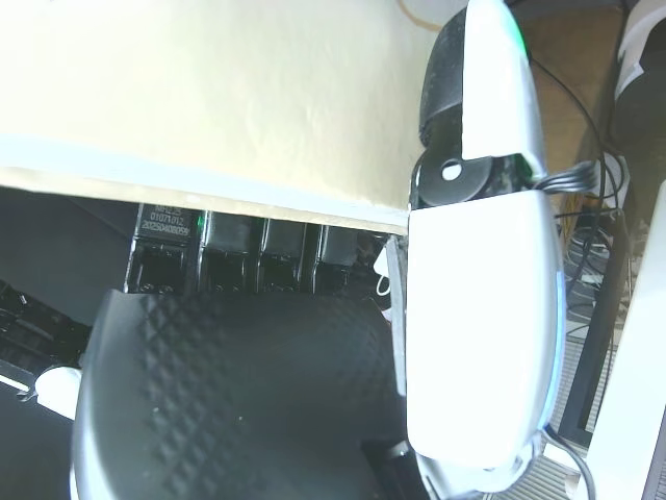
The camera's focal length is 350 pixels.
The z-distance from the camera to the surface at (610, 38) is 606 millimetres.
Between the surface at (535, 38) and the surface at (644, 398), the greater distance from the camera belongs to the surface at (535, 38).
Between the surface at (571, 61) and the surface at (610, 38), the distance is 103 millimetres.
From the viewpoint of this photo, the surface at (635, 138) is 608 millimetres away.
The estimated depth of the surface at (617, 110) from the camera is 576 millimetres.
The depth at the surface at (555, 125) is 554 millimetres.
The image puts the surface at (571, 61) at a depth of 593 millimetres.
